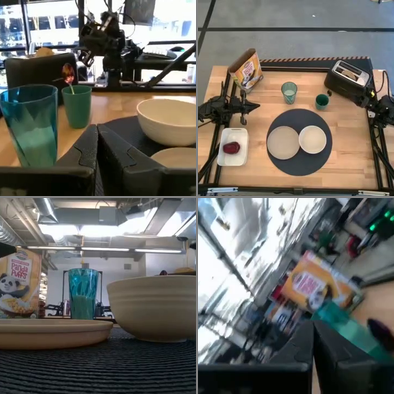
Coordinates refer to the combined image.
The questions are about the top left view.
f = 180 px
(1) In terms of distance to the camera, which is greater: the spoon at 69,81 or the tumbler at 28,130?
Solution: The spoon
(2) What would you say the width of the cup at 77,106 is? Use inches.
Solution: Around 2.6 in
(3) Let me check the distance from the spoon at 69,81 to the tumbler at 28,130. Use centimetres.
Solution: Around 26.6 cm
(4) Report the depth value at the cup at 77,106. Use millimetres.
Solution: Around 447 mm
